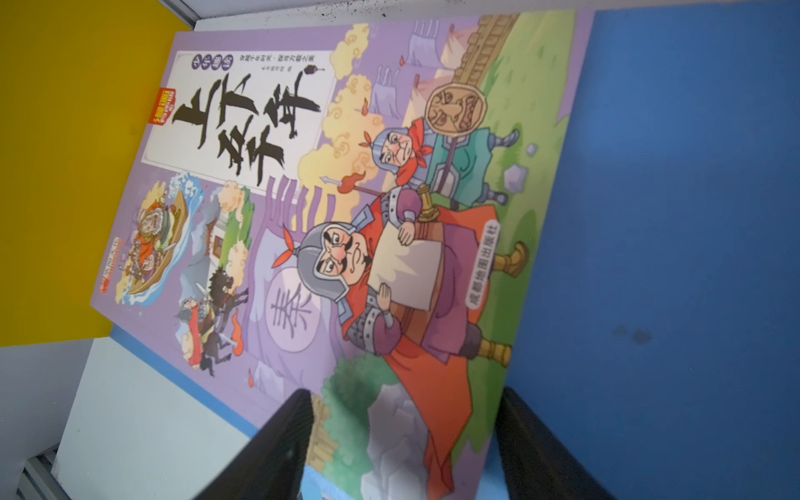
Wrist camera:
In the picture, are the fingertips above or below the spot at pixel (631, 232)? below
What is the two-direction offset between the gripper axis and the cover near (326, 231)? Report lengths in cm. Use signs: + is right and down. -3.2, -4.0
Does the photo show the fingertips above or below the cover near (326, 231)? below
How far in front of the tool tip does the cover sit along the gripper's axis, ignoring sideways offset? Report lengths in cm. 4.5
